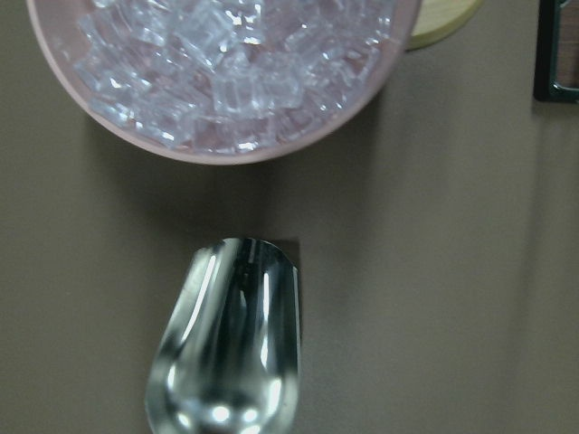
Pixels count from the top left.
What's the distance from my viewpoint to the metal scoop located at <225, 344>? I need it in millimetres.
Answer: The camera is 287 mm from the metal scoop located at <225, 344>.
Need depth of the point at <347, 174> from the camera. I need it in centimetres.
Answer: The point at <347, 174> sits about 30.6 cm away.
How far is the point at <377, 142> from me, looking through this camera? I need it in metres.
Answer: Maybe 0.305 m.
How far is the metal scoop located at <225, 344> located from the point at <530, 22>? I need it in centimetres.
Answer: Estimated: 31.7 cm.
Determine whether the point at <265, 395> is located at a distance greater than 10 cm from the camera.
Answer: Yep.
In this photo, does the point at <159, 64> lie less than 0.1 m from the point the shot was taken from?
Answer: Nope.
